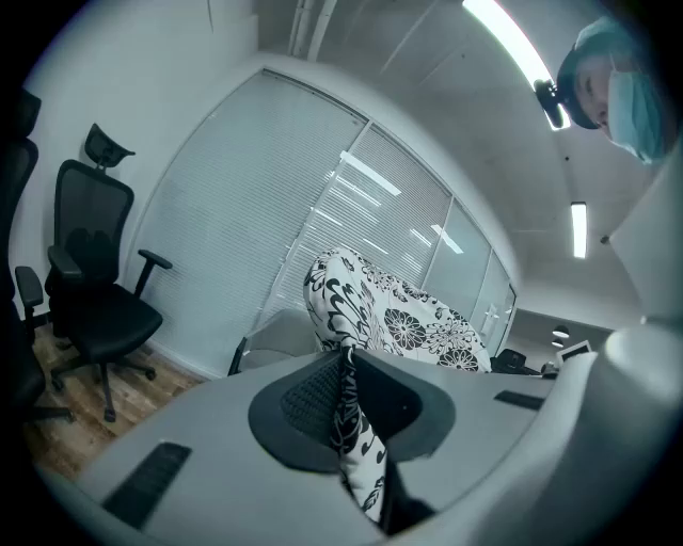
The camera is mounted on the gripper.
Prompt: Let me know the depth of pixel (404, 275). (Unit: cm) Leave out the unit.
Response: 51.7

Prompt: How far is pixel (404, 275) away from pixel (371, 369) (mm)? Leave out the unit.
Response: 480

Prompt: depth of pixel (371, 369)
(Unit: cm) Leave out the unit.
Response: 7.9

